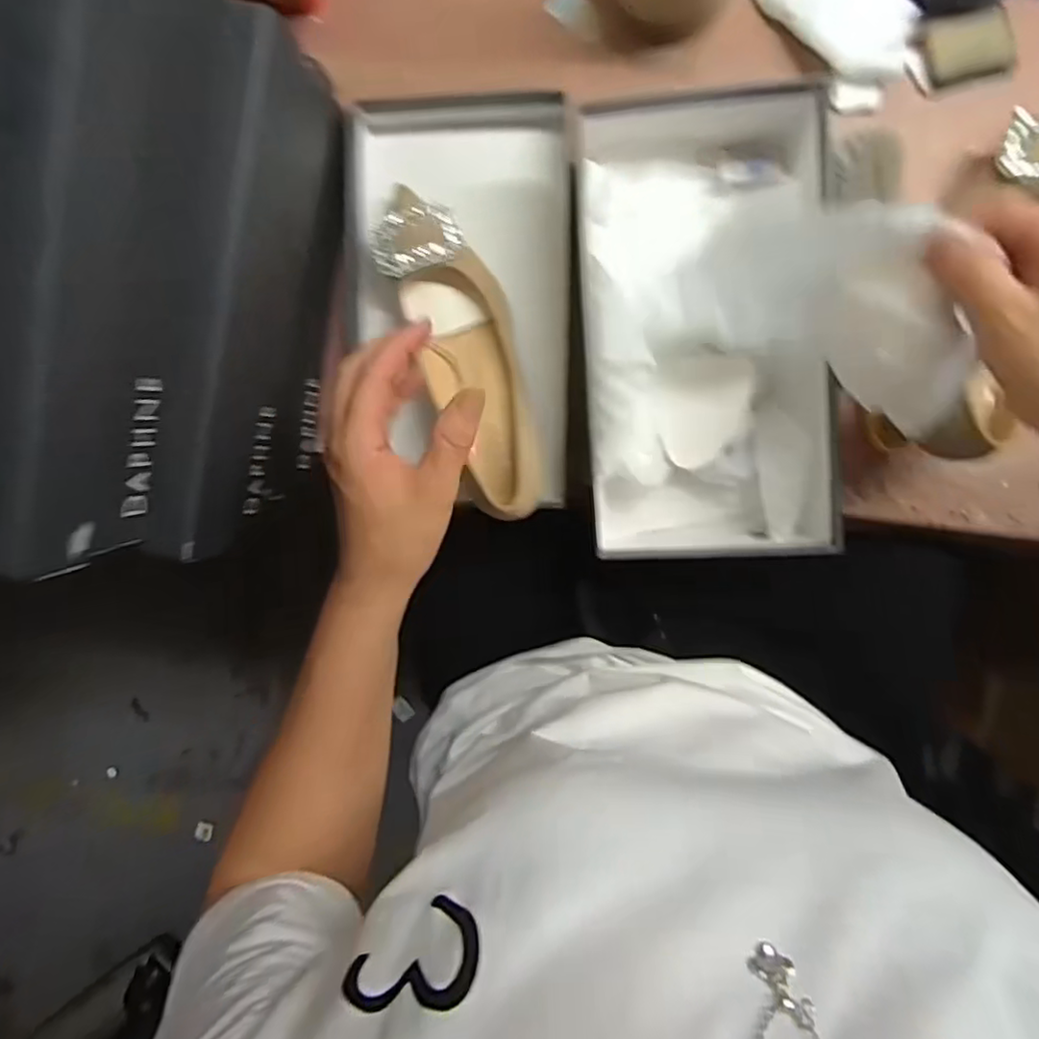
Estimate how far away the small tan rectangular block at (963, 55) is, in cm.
45.6
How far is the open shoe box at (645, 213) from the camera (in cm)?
45.0
